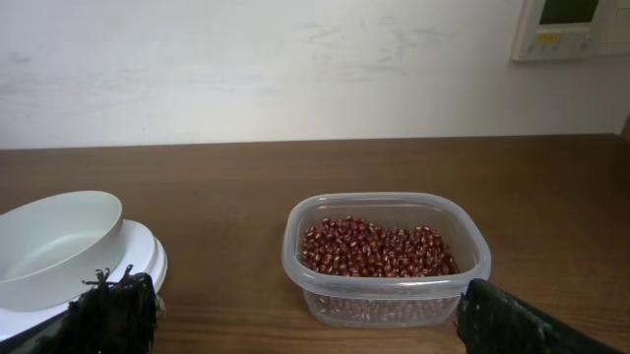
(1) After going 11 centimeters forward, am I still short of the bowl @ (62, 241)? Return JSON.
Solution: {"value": true}
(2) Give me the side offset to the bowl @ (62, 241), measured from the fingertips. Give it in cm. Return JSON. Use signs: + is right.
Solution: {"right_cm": -25.2}
